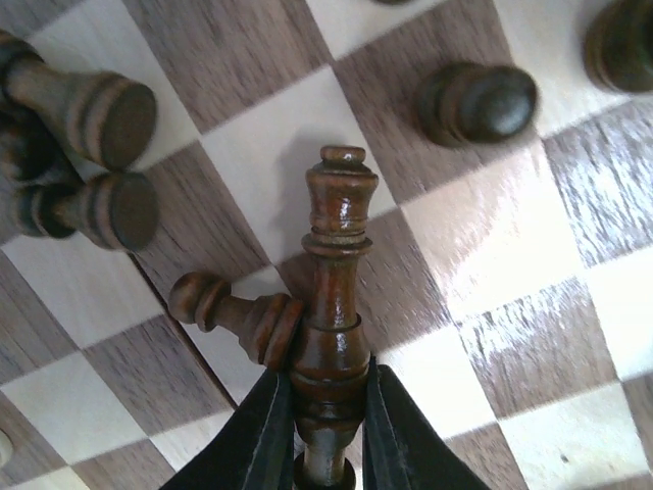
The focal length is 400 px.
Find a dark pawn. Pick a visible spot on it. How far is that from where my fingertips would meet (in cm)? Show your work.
Where the fingertips would meet: pixel (330, 385), depth ~ 9.6 cm
Dark pawn: pixel (470, 102), depth ~ 5.1 cm
Ahead = object depth - fingertip depth = 5.1 - 9.6 = -4.5 cm
Right of the fingertips ~ 1.8 cm
Down from the fingertips ~ -5.2 cm
Distance = sqrt(ahead**2 + right**2 + down**2) = sqrt((-4.5)**2 + 1.8**2 + (-5.2)**2) = 7.1 cm
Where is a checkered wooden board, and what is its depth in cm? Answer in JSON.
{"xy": [506, 281], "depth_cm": 8.6}
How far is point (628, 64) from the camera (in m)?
0.064
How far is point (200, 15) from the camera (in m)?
0.073
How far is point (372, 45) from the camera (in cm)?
7.2
